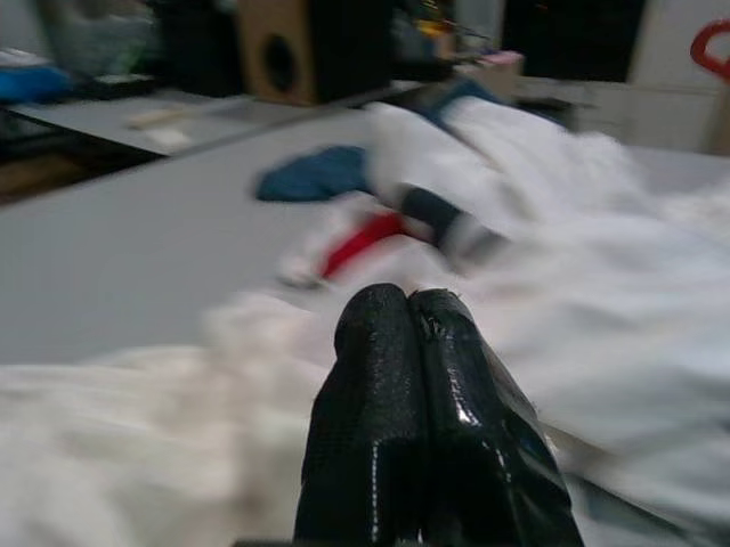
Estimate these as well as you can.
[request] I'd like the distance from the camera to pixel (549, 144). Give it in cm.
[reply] Around 31 centimeters.
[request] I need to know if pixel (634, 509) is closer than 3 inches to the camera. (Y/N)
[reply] N.
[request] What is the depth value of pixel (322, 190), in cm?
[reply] Around 51 centimeters.
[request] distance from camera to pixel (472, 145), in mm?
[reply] Around 285 millimeters.
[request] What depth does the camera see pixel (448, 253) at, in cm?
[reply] Around 23 centimeters.
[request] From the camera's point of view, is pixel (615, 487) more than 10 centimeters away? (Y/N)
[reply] Y.
